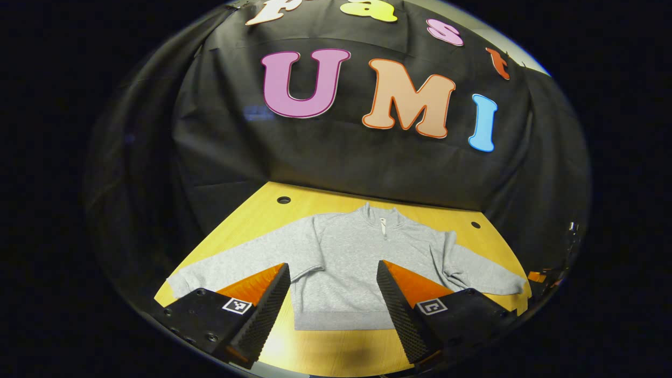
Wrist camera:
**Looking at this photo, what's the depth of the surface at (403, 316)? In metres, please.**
0.065 metres

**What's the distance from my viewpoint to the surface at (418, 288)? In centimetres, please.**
8.5 centimetres

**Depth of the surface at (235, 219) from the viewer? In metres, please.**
0.492 metres

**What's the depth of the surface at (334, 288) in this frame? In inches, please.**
11.9 inches

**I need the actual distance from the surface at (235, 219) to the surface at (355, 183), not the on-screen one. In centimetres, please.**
46.2 centimetres

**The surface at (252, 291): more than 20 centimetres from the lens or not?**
no

